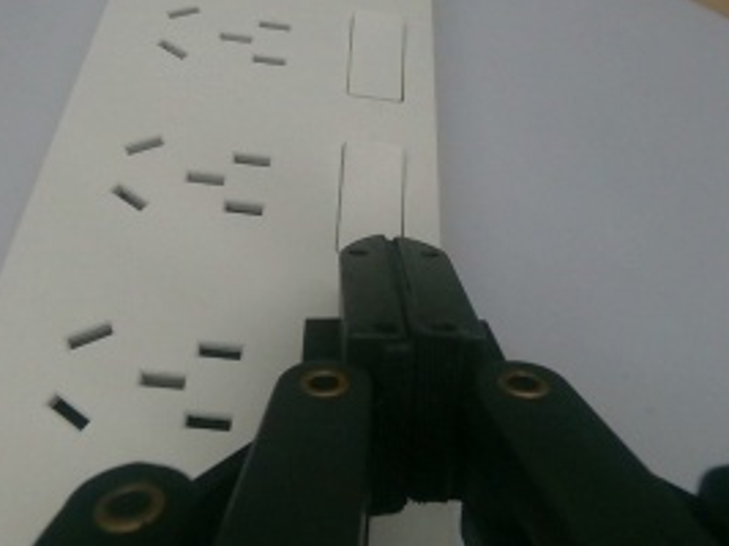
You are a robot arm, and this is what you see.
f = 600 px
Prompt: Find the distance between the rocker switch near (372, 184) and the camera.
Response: Approx. 13.0 centimeters.

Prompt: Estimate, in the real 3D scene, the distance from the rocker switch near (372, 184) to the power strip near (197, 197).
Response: Approx. 3.8 centimeters.

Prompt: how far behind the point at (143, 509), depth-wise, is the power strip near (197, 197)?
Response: Approx. 6.4 centimeters.

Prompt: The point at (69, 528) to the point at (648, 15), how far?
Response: Approx. 23.7 centimeters.

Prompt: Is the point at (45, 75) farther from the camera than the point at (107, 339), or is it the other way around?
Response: The point at (45, 75).

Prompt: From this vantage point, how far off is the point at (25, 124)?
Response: Approx. 15.0 centimeters.

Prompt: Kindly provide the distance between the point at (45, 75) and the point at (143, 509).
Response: Approx. 14.6 centimeters.

